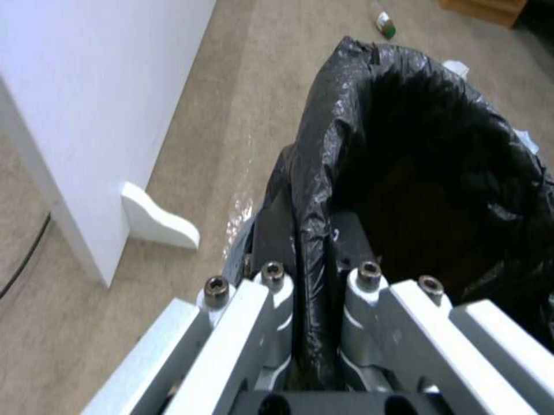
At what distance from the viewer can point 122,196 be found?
498mm

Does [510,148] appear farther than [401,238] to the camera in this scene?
No

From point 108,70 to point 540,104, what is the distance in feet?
5.098

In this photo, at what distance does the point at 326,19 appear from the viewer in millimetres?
1179

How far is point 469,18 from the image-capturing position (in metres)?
1.484

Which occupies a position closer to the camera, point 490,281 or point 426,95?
point 426,95

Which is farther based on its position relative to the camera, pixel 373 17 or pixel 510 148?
pixel 373 17

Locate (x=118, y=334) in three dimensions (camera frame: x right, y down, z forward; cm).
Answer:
(-27.3, 16.3, 48.3)

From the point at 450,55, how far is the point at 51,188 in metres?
1.463

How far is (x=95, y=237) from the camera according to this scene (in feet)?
1.424

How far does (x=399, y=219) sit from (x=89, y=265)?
0.464 m

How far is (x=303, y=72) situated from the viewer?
3.173ft

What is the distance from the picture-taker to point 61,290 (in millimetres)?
500

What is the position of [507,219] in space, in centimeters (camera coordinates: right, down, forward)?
(15.4, 0.5, 18.8)

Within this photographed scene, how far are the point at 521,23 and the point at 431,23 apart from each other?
0.652 m

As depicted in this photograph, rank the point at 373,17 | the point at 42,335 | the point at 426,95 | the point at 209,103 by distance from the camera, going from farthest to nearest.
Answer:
1. the point at 373,17
2. the point at 209,103
3. the point at 42,335
4. the point at 426,95

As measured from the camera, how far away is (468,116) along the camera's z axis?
0.162m

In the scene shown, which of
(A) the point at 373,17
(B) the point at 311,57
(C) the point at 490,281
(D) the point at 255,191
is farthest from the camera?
(A) the point at 373,17

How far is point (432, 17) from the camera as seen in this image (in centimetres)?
140.9

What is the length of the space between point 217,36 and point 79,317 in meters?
0.776

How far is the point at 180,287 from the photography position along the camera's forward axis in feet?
1.772

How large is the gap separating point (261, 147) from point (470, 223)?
0.603 meters

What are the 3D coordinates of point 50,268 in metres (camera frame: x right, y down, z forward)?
(-0.416, 0.083, 0.514)
